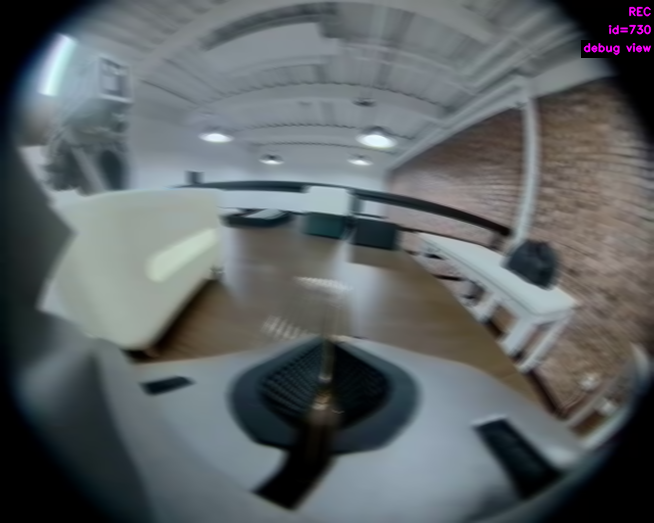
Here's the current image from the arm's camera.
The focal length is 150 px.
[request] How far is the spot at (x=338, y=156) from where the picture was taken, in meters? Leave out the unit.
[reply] 4.5
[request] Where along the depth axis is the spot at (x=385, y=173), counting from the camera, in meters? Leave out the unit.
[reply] 4.6
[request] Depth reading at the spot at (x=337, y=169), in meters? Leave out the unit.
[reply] 4.7
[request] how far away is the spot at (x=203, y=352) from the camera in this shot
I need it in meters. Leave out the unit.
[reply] 0.1
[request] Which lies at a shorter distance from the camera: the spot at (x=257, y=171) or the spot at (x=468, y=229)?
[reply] spot at (x=468, y=229)
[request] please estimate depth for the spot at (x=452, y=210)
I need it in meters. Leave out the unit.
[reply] 1.0
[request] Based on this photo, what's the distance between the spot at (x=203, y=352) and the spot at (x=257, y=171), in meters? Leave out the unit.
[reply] 6.1
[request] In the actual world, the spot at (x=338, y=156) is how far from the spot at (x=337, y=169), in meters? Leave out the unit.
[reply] 0.4
